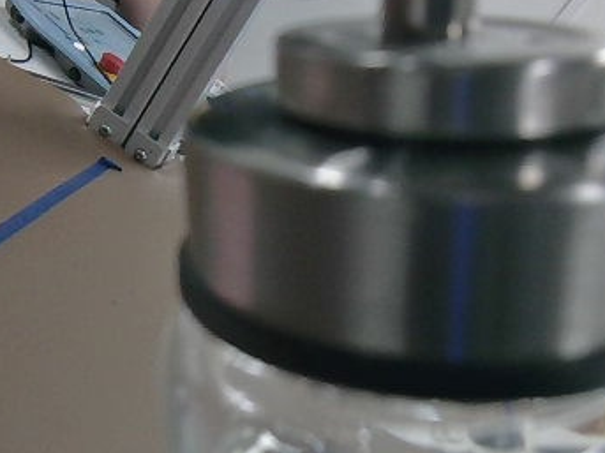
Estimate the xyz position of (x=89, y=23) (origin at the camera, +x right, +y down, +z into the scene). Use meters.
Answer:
(-0.286, -0.271, 1.124)

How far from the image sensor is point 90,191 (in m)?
0.575

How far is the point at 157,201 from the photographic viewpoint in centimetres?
62.5

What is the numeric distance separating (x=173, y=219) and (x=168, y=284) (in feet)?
0.309

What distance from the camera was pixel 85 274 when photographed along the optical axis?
0.486 meters

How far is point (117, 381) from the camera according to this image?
42.1cm

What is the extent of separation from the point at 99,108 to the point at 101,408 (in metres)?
0.308

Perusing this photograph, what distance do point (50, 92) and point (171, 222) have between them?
0.519ft

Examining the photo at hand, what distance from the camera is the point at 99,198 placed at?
22.53 inches

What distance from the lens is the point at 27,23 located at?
1022 mm

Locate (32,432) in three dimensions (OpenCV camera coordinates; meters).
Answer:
(-0.119, 0.091, 0.358)

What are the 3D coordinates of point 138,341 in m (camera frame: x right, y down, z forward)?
(-0.093, 0.065, 0.461)

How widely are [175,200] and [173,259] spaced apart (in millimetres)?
90

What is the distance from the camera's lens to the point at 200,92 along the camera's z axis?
0.624 metres

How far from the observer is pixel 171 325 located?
506 millimetres

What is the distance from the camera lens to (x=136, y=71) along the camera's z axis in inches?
24.56

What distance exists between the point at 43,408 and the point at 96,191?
234 millimetres
